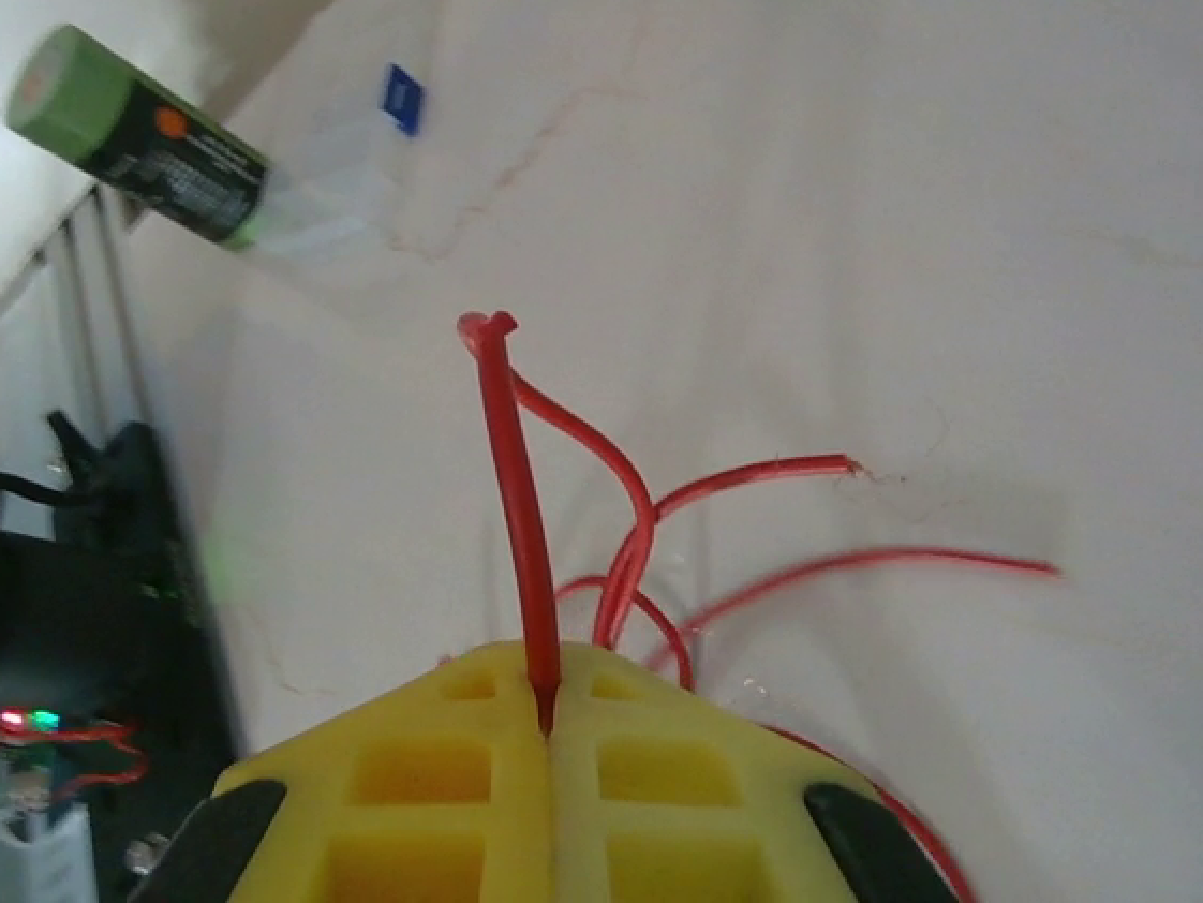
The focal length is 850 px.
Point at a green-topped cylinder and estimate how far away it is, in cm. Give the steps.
Pixel: (142, 136)
Opposite edges: (116, 189), (171, 92)
Apparent size = sqrt((171 - 116)**2 + (189 - 92)**2) = 112 px
Physical size ~ 4.7 cm
Distance from the camera = focal length * physical size / apparent size = 850 * 4.7 / 112 = 35.7 cm
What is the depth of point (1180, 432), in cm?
17.8
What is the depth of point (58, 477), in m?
0.43
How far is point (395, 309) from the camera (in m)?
0.33
